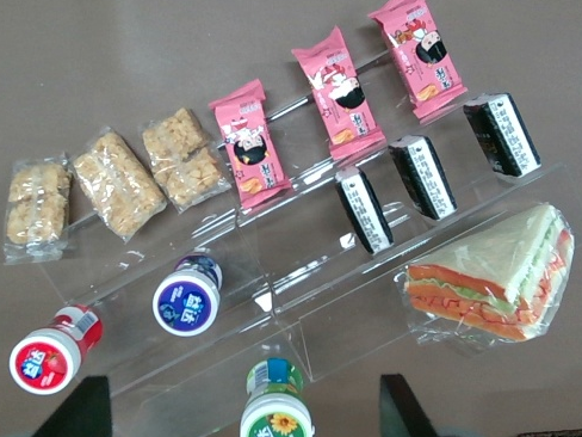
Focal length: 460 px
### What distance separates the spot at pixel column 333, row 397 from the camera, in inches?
Roughly 23.3 inches from the viewpoint.

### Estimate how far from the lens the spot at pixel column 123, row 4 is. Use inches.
20.0 inches.

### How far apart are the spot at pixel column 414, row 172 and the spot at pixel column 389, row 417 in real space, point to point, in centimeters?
~30.7 centimeters

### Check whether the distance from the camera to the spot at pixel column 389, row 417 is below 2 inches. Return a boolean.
False

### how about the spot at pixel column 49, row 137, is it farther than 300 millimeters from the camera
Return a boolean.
True

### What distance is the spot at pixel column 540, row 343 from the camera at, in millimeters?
It's roughly 594 millimeters from the lens.

